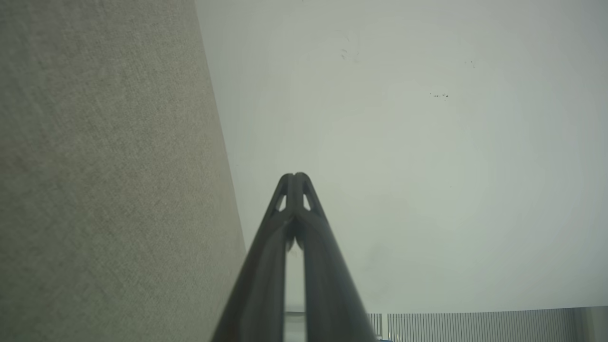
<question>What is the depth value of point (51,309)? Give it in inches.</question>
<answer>4.9 inches.</answer>
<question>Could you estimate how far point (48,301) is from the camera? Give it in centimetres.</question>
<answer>12.4 centimetres.</answer>
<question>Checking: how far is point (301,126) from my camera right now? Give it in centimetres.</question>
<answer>62.2 centimetres.</answer>
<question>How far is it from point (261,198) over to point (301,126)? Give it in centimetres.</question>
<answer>29.1 centimetres.</answer>
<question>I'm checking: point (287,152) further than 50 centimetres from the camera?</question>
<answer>Yes.</answer>
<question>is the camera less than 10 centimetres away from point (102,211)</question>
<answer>No.</answer>
